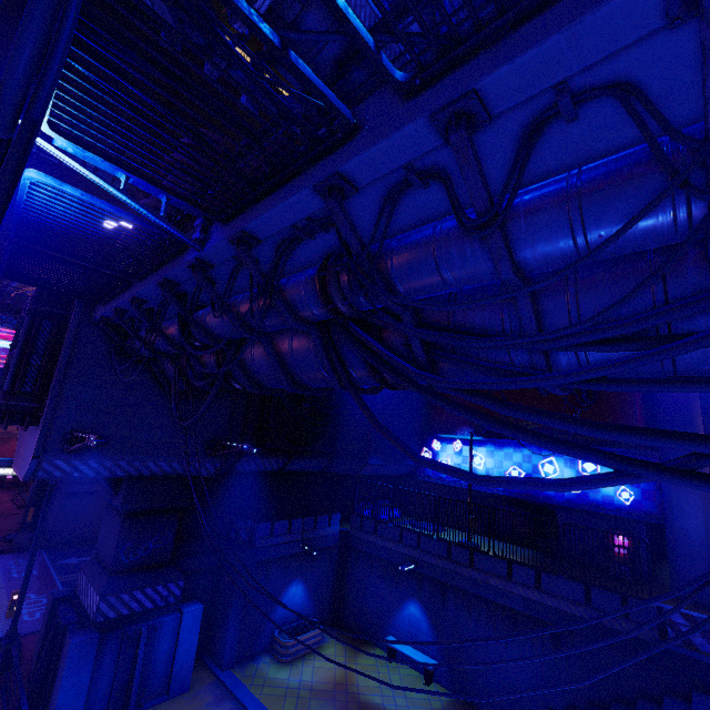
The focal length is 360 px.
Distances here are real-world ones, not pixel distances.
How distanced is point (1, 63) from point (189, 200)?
279 feet

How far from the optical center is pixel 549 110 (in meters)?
2.92

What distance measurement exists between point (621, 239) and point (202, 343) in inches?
322

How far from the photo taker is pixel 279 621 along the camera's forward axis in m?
15.7

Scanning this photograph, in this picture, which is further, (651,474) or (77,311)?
(77,311)

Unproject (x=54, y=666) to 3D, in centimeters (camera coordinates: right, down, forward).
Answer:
(-944, 979, 1117)

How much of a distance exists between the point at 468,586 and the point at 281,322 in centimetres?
1386

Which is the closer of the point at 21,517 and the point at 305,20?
the point at 305,20

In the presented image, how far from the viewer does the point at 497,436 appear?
2175cm

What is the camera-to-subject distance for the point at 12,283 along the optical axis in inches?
1706

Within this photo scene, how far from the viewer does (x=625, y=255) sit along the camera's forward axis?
3.63 m

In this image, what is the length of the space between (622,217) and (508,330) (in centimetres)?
167

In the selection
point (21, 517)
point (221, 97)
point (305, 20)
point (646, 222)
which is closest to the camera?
point (646, 222)

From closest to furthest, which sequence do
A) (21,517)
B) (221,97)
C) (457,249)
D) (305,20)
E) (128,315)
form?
(457,249)
(305,20)
(128,315)
(21,517)
(221,97)

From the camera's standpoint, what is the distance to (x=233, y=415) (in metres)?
14.4

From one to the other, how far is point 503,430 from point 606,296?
174cm

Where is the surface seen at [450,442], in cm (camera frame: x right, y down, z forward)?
(620, 563, 2295)

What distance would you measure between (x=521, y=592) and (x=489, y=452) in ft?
29.3

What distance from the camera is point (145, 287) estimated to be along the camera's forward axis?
784cm

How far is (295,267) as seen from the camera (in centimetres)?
631

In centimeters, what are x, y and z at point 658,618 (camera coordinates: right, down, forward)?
(248, 215, 290)

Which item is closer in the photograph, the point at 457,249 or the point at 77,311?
the point at 457,249

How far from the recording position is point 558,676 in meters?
11.7
